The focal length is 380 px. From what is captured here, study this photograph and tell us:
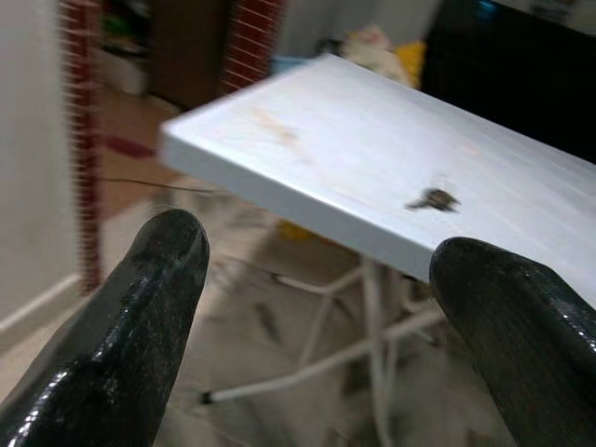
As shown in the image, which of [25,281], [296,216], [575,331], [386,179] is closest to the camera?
[575,331]

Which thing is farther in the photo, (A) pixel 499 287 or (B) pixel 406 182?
(B) pixel 406 182

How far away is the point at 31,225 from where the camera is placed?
2.661 ft

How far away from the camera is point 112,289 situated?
64mm

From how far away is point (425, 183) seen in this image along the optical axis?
0.502 meters

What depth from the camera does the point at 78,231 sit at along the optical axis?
2.969 ft

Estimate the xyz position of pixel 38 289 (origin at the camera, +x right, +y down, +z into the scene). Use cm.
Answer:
(-60.8, 15.9, 87.6)

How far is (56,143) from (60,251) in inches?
10.21

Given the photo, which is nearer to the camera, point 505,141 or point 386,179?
point 386,179

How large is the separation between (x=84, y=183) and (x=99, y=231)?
0.464 feet

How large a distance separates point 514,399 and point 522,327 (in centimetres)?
1.4

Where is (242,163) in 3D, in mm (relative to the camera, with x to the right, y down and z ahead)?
(-59, -61, 396)

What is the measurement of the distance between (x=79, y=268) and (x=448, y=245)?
1.050m

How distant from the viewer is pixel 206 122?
45.1 centimetres

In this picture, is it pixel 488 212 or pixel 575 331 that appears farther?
pixel 488 212

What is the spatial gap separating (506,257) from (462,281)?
1.3 cm

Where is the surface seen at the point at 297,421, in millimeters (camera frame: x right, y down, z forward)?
(-4, 481, 903)

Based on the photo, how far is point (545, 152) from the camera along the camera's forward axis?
0.900 m

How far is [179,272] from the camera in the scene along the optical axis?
3.03 inches

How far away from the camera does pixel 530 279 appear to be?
72 millimetres

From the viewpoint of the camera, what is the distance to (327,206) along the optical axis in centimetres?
38.4

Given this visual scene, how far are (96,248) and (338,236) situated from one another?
31.46 inches

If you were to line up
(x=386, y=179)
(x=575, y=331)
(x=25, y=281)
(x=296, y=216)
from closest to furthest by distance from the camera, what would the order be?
(x=575, y=331) → (x=296, y=216) → (x=386, y=179) → (x=25, y=281)
